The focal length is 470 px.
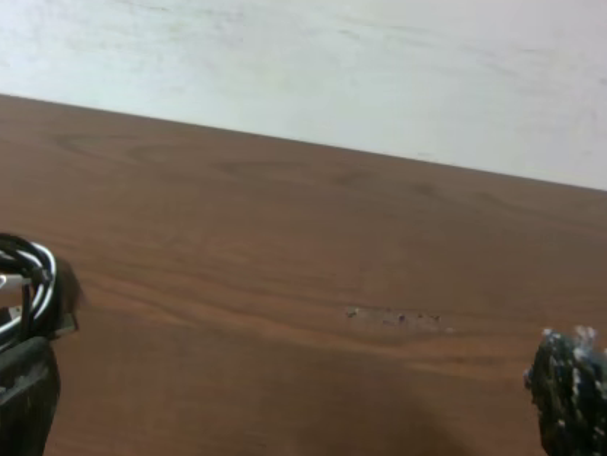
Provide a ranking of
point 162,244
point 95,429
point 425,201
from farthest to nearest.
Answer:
1. point 425,201
2. point 162,244
3. point 95,429

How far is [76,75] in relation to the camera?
1.926 ft

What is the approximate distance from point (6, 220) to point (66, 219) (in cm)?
4.8

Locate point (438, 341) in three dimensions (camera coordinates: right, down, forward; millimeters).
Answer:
(97, 81, 343)

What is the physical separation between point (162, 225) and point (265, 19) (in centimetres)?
26.9

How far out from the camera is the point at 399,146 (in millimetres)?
592

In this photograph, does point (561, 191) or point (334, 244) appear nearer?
point (334, 244)

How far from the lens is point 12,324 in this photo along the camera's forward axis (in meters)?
0.278

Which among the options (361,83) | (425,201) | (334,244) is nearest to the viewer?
(334,244)

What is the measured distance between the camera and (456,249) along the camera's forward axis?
17.60 inches

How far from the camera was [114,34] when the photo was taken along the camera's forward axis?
0.553m

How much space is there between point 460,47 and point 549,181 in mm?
209

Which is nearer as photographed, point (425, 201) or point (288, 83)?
point (425, 201)

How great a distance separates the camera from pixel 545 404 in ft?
0.307

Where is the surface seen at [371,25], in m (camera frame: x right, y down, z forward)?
(0.075, -0.223, 0.517)

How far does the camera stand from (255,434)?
264 millimetres

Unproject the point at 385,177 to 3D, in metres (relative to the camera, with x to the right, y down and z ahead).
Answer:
(0.095, -0.060, 0.557)

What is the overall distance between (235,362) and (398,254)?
18.9 cm

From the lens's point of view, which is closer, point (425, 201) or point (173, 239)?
point (173, 239)

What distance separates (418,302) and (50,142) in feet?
1.439

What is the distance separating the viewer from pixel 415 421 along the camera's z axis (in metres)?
0.285

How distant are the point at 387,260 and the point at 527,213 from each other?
0.205 meters

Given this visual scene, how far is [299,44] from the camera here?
53.6 centimetres
